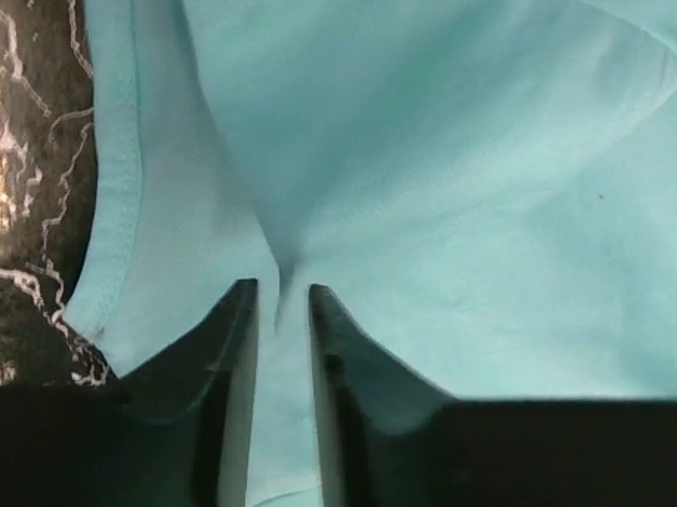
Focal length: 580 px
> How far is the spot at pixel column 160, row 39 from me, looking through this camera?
It's about 169 mm away.
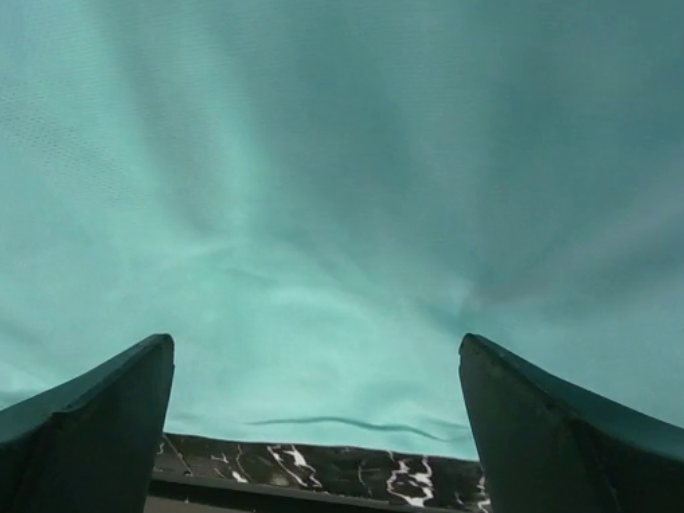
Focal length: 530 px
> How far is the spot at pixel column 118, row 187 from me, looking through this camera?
It's about 169 mm away.
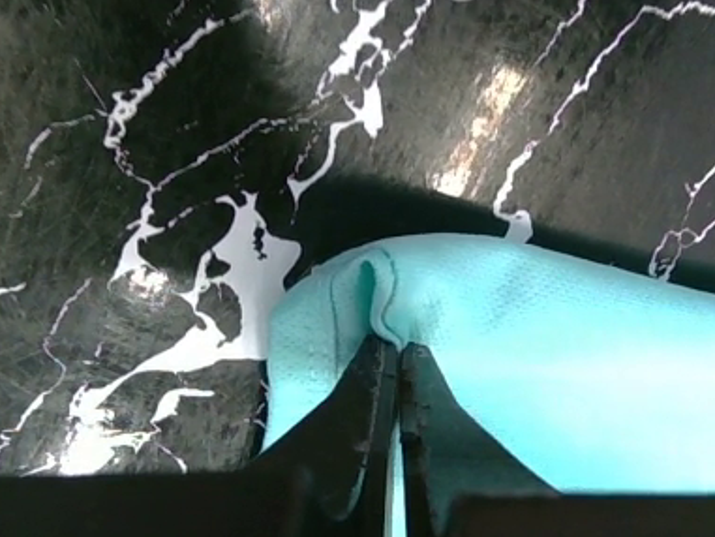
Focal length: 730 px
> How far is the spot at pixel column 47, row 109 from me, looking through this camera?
It's about 117 mm away.
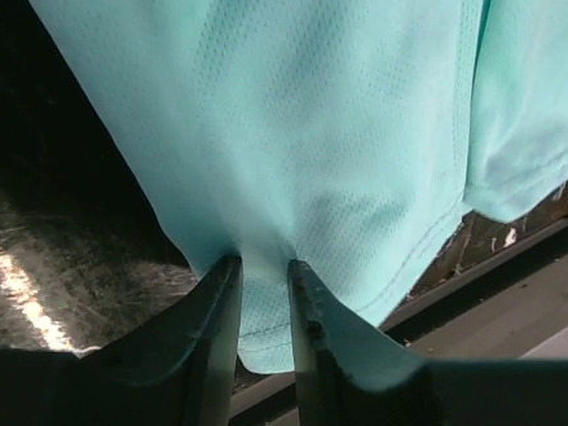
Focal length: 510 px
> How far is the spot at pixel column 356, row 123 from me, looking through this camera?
It's about 128 mm away.
